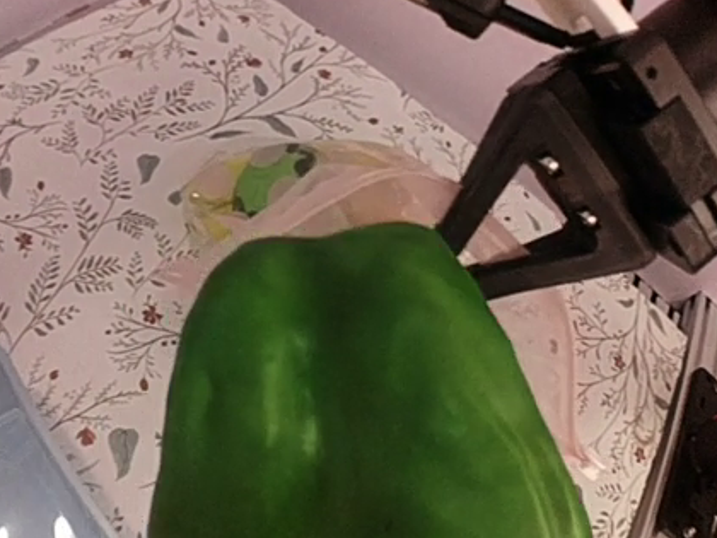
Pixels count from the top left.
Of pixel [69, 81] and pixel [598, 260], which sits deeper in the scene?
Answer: pixel [69, 81]
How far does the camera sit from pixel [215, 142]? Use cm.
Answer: 48.2 centimeters
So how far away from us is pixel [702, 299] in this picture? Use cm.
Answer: 61.8 centimeters
